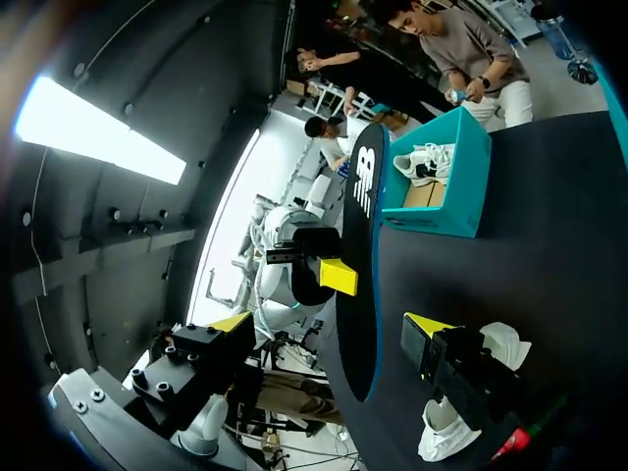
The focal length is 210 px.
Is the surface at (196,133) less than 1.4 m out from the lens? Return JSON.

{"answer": false}

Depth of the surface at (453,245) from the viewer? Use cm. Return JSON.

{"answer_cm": 44.3}

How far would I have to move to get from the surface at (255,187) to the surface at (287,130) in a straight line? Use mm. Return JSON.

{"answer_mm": 1596}

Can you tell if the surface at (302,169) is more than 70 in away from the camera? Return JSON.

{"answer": true}

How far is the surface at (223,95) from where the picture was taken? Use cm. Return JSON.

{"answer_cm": 308.5}

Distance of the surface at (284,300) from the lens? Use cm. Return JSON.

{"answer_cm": 41.6}

